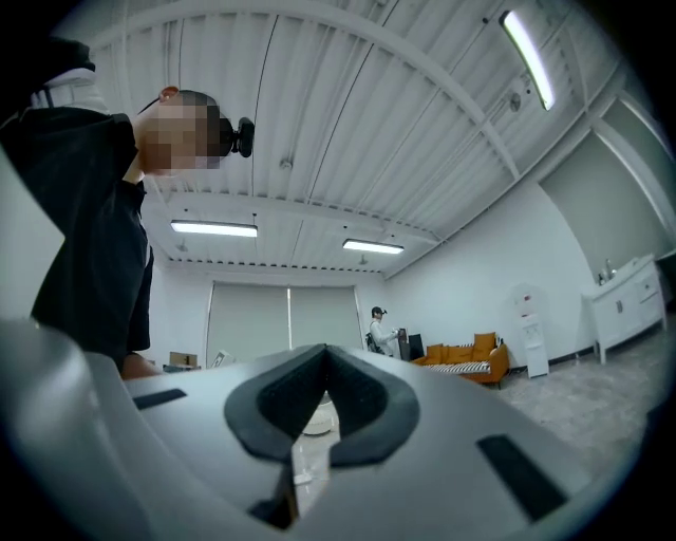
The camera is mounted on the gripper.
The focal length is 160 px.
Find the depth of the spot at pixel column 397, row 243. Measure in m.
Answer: approx. 3.14 meters
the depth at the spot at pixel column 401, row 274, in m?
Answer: approx. 3.99 meters
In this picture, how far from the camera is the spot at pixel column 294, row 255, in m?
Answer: approx. 3.15 meters
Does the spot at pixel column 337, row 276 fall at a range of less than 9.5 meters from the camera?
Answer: yes
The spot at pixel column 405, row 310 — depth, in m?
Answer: approx. 3.77 meters
